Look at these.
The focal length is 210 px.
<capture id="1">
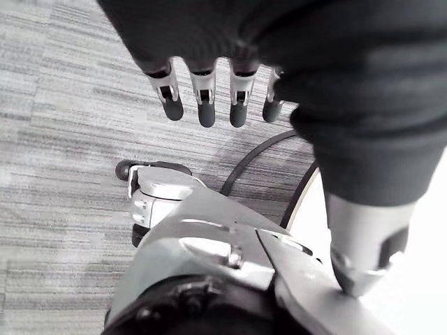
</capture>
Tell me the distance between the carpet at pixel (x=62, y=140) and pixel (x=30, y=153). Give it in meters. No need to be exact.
0.08
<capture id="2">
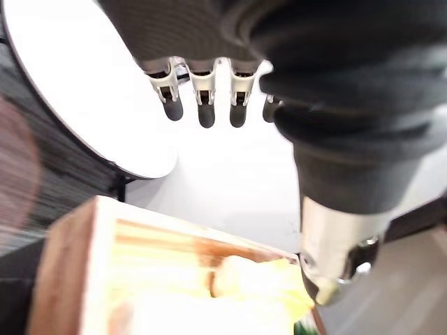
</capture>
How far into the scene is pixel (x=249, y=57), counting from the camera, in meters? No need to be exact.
0.08
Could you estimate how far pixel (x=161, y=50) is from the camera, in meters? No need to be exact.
0.08
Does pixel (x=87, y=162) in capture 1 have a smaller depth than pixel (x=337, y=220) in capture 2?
no
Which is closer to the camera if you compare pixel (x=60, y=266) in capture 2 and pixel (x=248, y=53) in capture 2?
pixel (x=248, y=53) in capture 2
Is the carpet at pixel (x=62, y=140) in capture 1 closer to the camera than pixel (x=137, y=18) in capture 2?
no
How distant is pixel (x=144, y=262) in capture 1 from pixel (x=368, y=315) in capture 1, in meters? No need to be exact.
0.09
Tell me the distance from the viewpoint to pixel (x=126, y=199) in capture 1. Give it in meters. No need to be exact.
0.54
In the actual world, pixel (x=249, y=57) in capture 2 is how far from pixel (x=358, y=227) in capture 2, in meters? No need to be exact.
0.08
